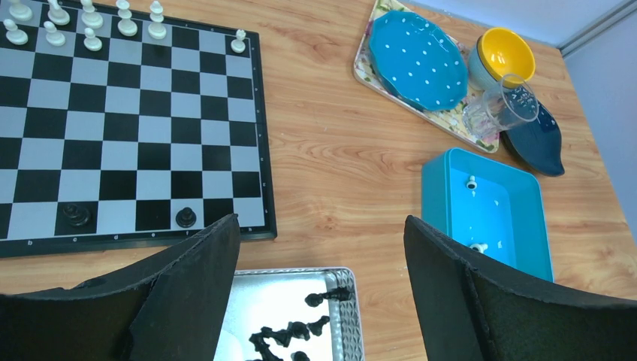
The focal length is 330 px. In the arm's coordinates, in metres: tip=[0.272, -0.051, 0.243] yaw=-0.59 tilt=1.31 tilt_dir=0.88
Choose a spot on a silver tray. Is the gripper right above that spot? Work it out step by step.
Silver tray: pixel (268, 291)
Where the gripper would land: (251, 273)
Gap right in the picture ~ 0.027 m
Gap up in the picture ~ -0.013 m
Picture right, in the arm's axes = (cos(yaw), sin(yaw)) = (cos(-0.59), sin(-0.59)) = (0.831, -0.556)
Picture up, in the arm's axes = (-sin(yaw), cos(yaw)) = (0.556, 0.831)
Move = gap right * picture right + gap up * picture up = 0.027 * (0.831, -0.556) + (-0.013) * (0.556, 0.831) = (0.015, -0.026) m
Goal = tip + move = (0.272, -0.051) + (0.015, -0.026) = (0.287, -0.077) m
Length of the move = sqrt(0.015**2 + (-0.026)**2) = 0.030 m
Lined up (within 0.02 m)? 0.030 >= 0.02, so no
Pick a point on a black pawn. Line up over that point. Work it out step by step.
Black pawn: pixel (76, 212)
Where the gripper would land: (251, 273)
Gap right in the picture ~ -0.161 m
Gap up in the picture ~ 0.046 m
Picture right, in the arm's axes = (cos(yaw), sin(yaw)) = (cos(-0.59), sin(-0.59)) = (0.831, -0.556)
Picture up, in the arm's axes = (-sin(yaw), cos(yaw)) = (0.556, 0.831)
Move = gap right * picture right + gap up * picture up = -0.161 * (0.831, -0.556) + 0.046 * (0.556, 0.831) = (-0.108, 0.128) m
Goal = tip + move = (0.272, -0.051) + (-0.108, 0.128) = (0.164, 0.077) m
Length of the move = sqrt((-0.108)**2 + 0.128**2) = 0.167 m
Lined up before the move (within 0.02 m)? 0.167 >= 0.02, so no
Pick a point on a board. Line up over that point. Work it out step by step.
Board: pixel (134, 129)
Where the gripper would land: (251, 273)
Gap right in the picture ~ -0.134 m
Gap up in the picture ~ 0.143 m
Picture right, in the arm's axes = (cos(yaw), sin(yaw)) = (cos(-0.59), sin(-0.59)) = (0.831, -0.556)
Picture up, in the arm's axes = (-sin(yaw), cos(yaw)) = (0.556, 0.831)
Move = gap right * picture right + gap up * picture up = -0.134 * (0.831, -0.556) + 0.143 * (0.556, 0.831) = (-0.032, 0.193) m
Goal = tip + move = (0.272, -0.051) + (-0.032, 0.193) = (0.240, 0.142) m
Length of the move = sqrt((-0.032)**2 + 0.193**2) = 0.196 m
Lined up before the move (within 0.02 m)? 0.196 >= 0.02, so no
